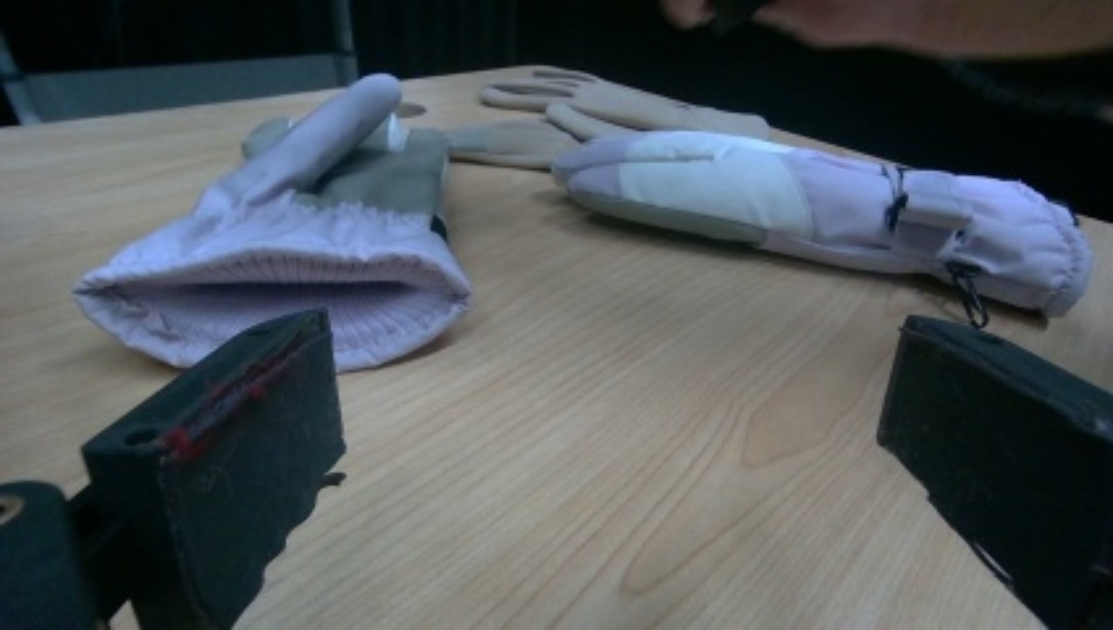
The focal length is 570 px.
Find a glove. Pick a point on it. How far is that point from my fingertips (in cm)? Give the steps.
Where the fingertips would meet: at (605, 353), depth ≈ 11.4 cm
Glove: at (836, 211), depth ≈ 26.7 cm
Ahead = object depth - fingertip depth = 26.7 - 11.4 = 15.3 cm
Right of the fingertips ≈ 12.2 cm
Down from the fingertips ≈ -5.7 cm
Distance = √(ahead² + right² + down²) = √(15.3² + 12.2² + (-5.7)²) = 20.4 cm
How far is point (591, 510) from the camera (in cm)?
15.5
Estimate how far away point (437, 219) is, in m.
0.244
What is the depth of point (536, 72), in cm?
61.9
